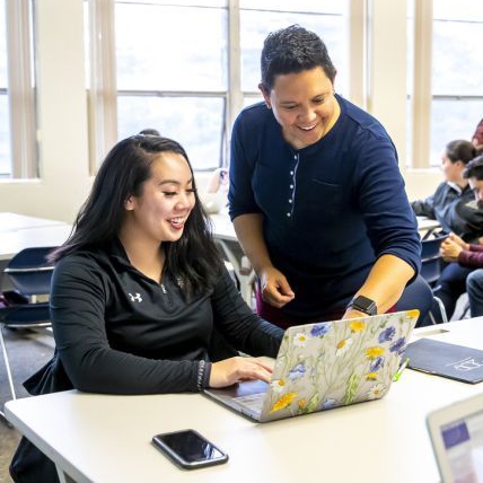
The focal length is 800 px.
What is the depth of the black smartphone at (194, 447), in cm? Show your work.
Edge pixels: (152, 439), (228, 459)
True size across the view ≈ 14.1 cm
Size in pixels = √((228 − 152)² + (459 − 439)²) = 79 px
Distance = focal length × true size / size in pixels = 800 × 14.1 / 79 = 142.8 cm
